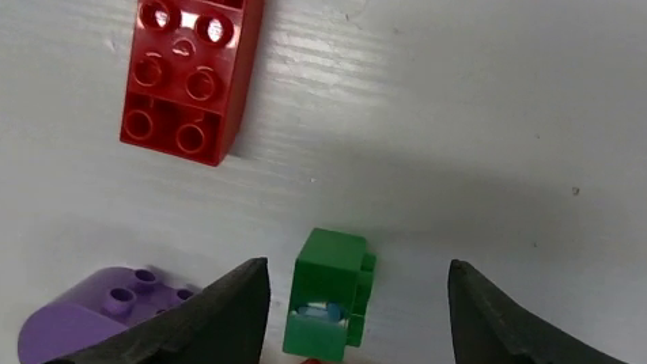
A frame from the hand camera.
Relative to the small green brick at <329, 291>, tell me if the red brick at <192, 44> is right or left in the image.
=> left
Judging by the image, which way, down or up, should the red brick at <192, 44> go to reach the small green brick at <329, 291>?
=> down
